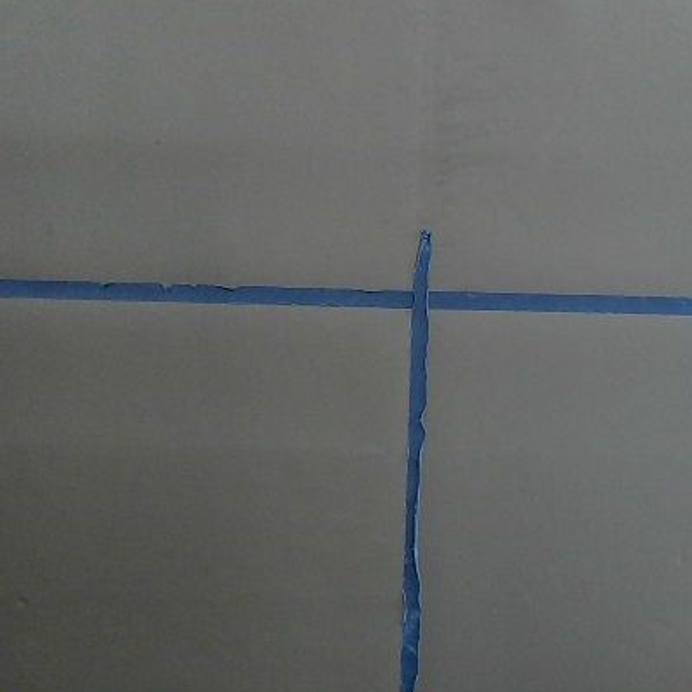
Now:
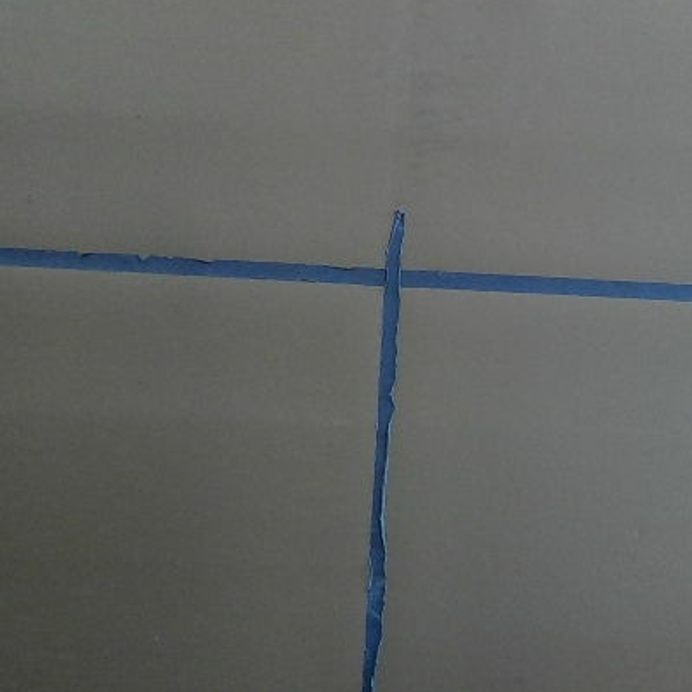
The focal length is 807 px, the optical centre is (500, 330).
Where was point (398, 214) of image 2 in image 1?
[424, 234]
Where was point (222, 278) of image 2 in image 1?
[247, 305]
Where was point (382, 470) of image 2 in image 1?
[414, 499]
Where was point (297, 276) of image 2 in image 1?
[322, 301]
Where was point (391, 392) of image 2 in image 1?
[421, 418]
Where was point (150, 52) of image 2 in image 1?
[167, 76]
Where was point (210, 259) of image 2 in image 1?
[234, 286]
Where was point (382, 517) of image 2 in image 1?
[415, 548]
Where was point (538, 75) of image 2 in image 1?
[565, 85]
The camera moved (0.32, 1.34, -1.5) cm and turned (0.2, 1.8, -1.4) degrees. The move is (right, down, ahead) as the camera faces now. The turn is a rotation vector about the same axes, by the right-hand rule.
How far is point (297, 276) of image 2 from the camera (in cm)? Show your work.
Match in image 1: (322, 301)
Lens distortion: small
Corrected for the turn = (322, 301) rotated by (-0.2, -1.8, 1.4) degrees = (296, 299)
Disparity in y = 299 - 276 = 23 px
Pixels from centre = 299 - 330 = -31 px
Depth = (focal length * move down - pixels from centre * move ahead) / disparity = (807 * 1.34 - (-31) * (-1.5)) / 23 = (1081.38 - 46.5) / 23 = 1034.88 / 23 = 45.0 cm
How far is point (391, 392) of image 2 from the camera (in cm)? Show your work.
Match in image 1: (421, 418)
Lens distortion: small
Corrected for the turn = (421, 418) rotated by (-0.2, -1.8, 1.4) degrees = (393, 419)
Disparity in y = 419 - 392 = 27 px
Pixels from centre = 419 - 330 = 89 px
Depth = (focal length * move down - pixels from centre * move ahead) / disparity = (807 * 1.34 - 89 * (-1.5)) / 27 = (1081.38 - (-133.5)) / 27 = 1214.88 / 27 = 45.0 cm
